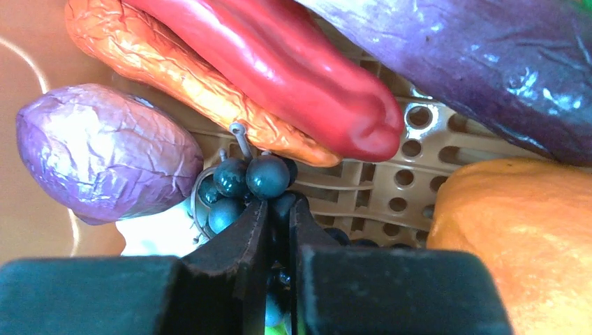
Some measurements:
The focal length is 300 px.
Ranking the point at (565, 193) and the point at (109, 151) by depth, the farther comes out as the point at (109, 151).
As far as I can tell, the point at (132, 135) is 119 millimeters from the camera.
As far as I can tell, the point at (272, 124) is 130 millimeters from the camera.
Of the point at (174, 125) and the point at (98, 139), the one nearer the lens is the point at (98, 139).
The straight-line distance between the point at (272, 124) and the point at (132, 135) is 57 millimeters.
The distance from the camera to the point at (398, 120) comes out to 113 millimeters.
